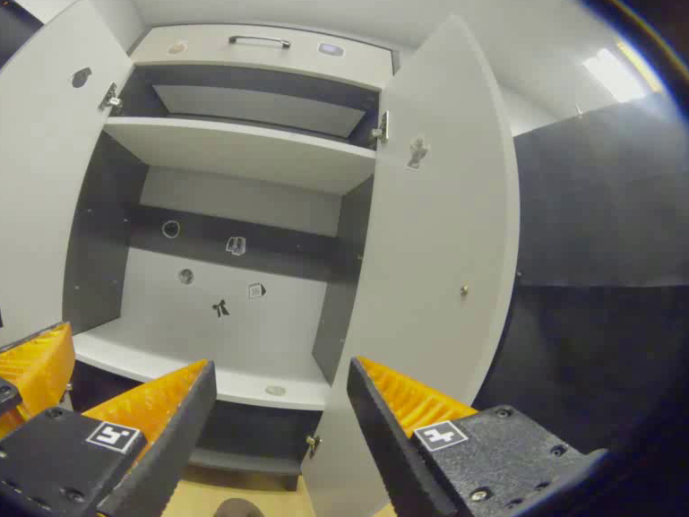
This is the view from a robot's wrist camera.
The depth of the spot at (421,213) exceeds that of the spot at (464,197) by 7.2 centimeters.
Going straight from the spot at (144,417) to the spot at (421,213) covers 31.3 centimeters.
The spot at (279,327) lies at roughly 66.6 centimeters from the camera.
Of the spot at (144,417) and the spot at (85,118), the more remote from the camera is the spot at (85,118).
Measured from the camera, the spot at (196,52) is 35.6 centimeters away.
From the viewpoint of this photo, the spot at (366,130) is 55.6 centimeters away.
